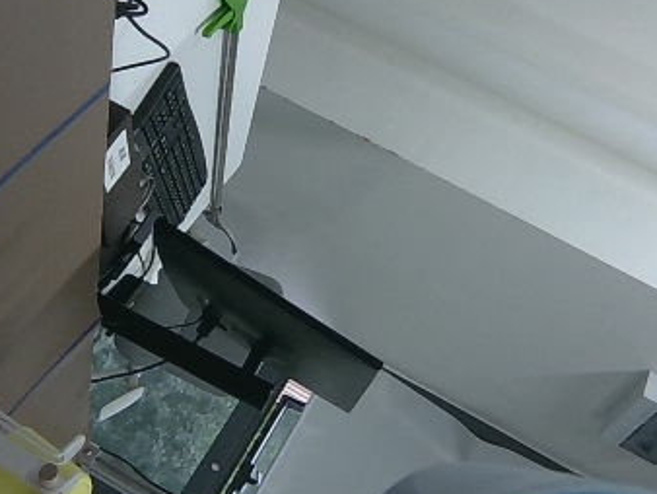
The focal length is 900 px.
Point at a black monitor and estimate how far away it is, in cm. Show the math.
Location: (296, 347)
Endpoints: (164, 265), (360, 395)
Span in pixels = √((360 - 164)² + (395 - 265)²) = 235 px
Physical span ≈ 31.1 cm
Depth = focal length × physical span / span in pixels = 900 × 31.1 / 235 = 119.1 cm
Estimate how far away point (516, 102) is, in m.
2.587
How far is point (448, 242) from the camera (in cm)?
256.0
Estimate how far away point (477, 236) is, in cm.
249.5
